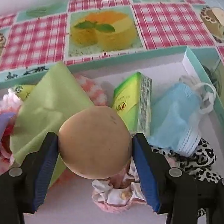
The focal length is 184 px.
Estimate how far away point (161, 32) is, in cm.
27.9
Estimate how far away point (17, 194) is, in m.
0.06
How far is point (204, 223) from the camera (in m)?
0.13
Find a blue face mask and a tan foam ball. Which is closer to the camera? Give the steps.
Blue face mask: at (177, 117), depth ≈ 15.6 cm
Tan foam ball: at (96, 143), depth ≈ 10.8 cm
Compare the depths: 10.8 < 15.6
Closer to the camera: tan foam ball
